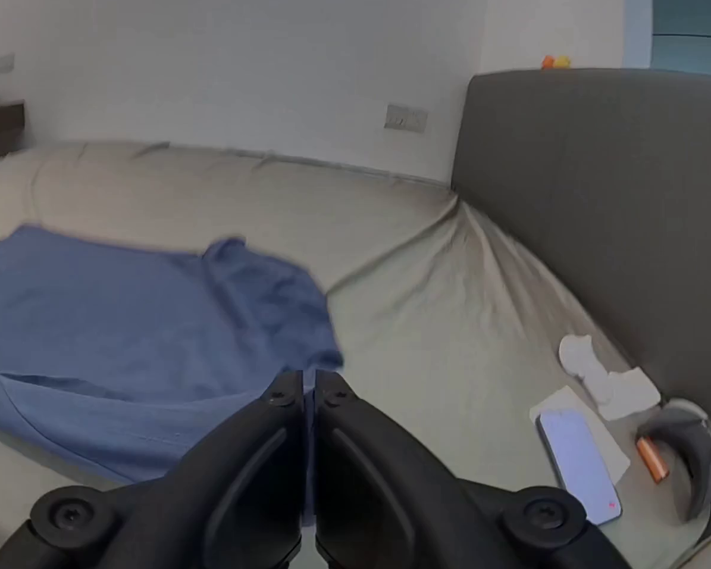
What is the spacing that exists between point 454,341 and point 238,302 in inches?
12.41

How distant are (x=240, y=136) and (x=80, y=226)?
916 millimetres

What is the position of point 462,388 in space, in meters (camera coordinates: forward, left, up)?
(0.406, -0.135, -0.132)

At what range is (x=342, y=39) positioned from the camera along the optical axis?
111.8cm

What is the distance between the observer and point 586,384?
42.7 centimetres

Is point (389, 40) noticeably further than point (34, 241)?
Yes

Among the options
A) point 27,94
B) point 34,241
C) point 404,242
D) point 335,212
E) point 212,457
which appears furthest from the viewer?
point 27,94

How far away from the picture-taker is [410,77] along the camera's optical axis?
1.221 m

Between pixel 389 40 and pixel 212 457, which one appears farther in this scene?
pixel 389 40

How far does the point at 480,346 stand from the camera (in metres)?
0.485

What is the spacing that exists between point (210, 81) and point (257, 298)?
1181 mm

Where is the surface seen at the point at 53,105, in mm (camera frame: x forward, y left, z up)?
(1054, 1508, 865)

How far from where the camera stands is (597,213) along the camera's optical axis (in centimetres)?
58.8

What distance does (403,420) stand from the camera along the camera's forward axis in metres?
0.352

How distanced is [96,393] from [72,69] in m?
1.710

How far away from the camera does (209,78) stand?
113.8 centimetres

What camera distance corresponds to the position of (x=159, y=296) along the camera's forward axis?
1.427 feet

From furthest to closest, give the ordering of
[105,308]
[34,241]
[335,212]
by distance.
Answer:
[335,212]
[34,241]
[105,308]

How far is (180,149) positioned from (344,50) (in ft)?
2.671

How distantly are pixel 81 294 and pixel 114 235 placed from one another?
207 millimetres

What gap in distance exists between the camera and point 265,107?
1236 mm

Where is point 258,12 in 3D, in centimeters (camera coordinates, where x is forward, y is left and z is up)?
(101.7, 35.9, 108.5)
